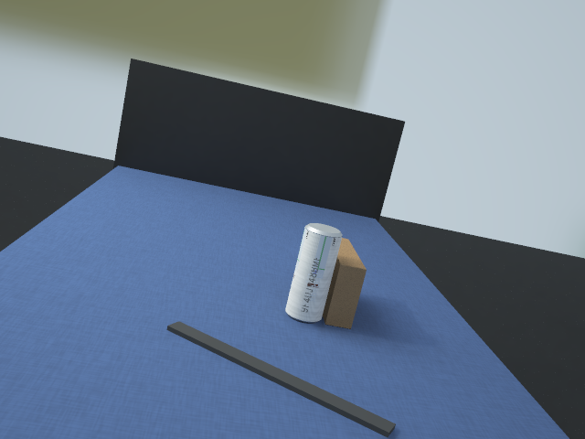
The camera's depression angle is 13 deg.
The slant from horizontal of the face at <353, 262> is 1 deg.
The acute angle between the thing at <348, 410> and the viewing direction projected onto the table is 64 deg.
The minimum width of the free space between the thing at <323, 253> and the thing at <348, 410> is 5.9 inches.
